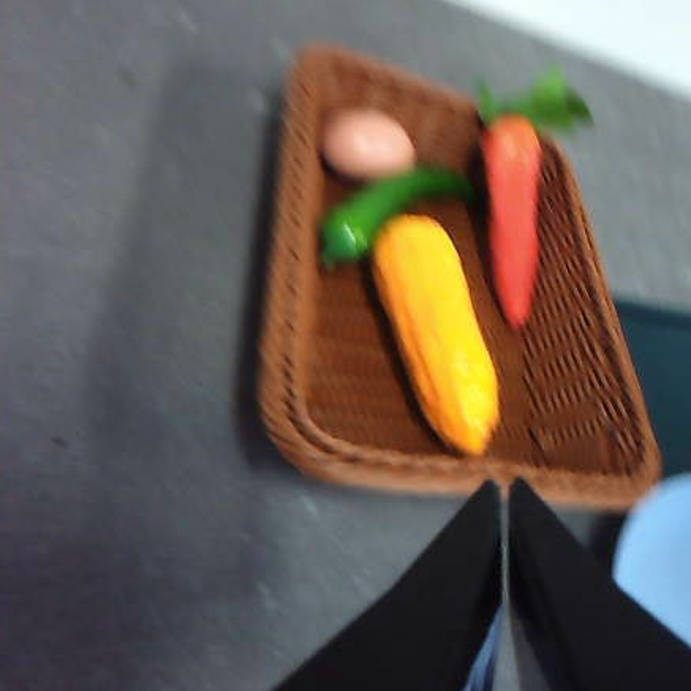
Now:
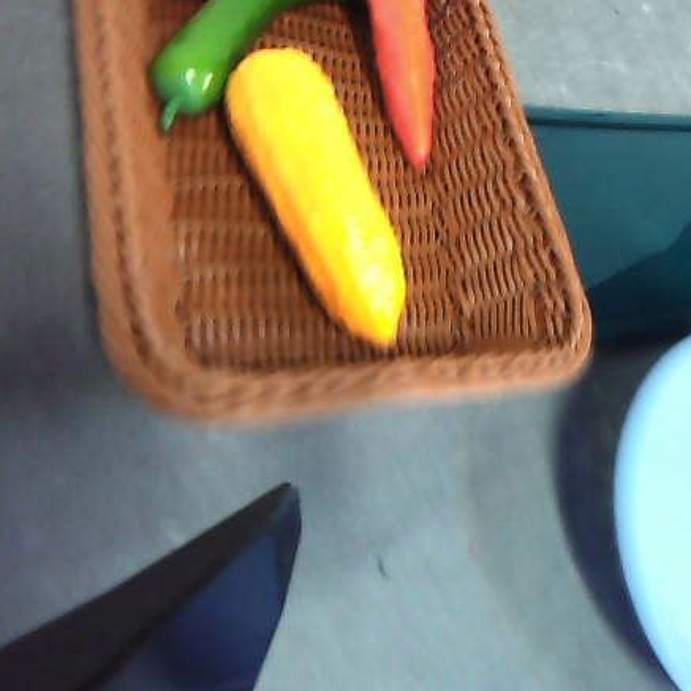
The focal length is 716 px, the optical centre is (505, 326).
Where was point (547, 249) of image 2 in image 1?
[621, 396]
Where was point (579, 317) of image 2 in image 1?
[648, 451]
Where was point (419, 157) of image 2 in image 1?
[517, 319]
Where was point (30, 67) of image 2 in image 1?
[230, 218]
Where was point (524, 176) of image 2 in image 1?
[604, 336]
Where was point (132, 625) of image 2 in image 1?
on the gripper
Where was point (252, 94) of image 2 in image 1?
[396, 248]
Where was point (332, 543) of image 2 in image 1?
hidden
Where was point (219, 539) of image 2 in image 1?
on the gripper
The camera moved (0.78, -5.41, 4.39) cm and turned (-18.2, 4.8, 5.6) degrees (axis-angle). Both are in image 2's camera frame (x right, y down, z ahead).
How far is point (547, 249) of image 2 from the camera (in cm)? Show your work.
Same point in image 1: (621, 396)
Lens distortion: small
Without the rotation = (621, 396) rotated by (18.2, -4.8, -5.6) degrees = (557, 157)
Parallax in y = 157 - 249 = -92 px
Pixels from centre = 157 - 326 = -169 px
Depth = (focal length * move down - pixels from centre * move ahead) / parallax = (716 * (-5.41) - (-169) * 4.39) / (-92) = (-3873.56 - (-741.91)) / (-92) = -3131.65 / (-92) = 34.0 cm
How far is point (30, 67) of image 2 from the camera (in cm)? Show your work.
Same point in image 1: (230, 218)
Lens distortion: small
Without the rotation = (230, 218) rotated by (18.2, -4.8, -5.6) degrees = (103, -9)
Parallax in y = -9 - 67 = -76 px
Pixels from centre = -9 - 326 = -335 px
Depth = (focal length * move down - pixels from centre * move ahead) / parallax = (716 * (-5.41) - (-335) * 4.39) / (-76) = (-3873.56 - (-1470.65)) / (-76) = -2402.91 / (-76) = 31.6 cm
